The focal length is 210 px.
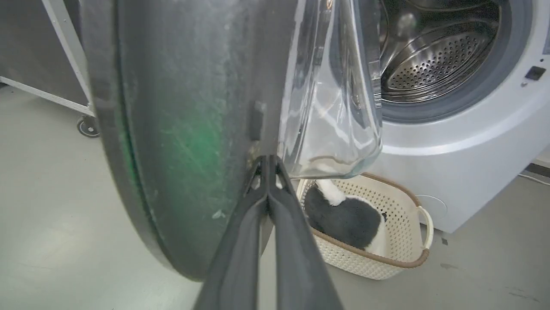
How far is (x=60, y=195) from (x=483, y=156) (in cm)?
120.7

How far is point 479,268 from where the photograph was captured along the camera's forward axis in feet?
1.778

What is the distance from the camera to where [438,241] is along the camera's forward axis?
0.599m

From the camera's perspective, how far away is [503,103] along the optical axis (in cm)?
38.1

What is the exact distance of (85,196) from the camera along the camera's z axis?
0.677 meters

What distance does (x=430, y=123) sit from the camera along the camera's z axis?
1.516 feet

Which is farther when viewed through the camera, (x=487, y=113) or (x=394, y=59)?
(x=394, y=59)

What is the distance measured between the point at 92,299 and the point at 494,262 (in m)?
1.056

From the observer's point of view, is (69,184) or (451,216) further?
(69,184)

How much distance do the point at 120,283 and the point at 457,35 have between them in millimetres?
1143

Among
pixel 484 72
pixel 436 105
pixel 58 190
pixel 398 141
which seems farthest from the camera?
pixel 58 190

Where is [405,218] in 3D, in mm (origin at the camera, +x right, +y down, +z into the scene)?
(344, 174, 535)

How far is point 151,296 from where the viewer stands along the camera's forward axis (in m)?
0.472

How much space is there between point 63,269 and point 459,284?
1021 millimetres

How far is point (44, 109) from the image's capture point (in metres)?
0.984

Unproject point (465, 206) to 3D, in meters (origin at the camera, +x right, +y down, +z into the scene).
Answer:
(0.497, 0.144, 0.518)

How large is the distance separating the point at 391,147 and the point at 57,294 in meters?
0.884

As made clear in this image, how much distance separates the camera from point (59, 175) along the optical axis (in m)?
0.741

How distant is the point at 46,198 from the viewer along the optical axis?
26.08 inches

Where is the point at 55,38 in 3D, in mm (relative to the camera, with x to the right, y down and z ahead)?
(-644, -333, 578)

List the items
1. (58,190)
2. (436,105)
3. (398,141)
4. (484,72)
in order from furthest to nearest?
(58,190) → (398,141) → (436,105) → (484,72)

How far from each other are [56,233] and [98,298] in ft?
0.876

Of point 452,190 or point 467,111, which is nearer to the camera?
point 467,111
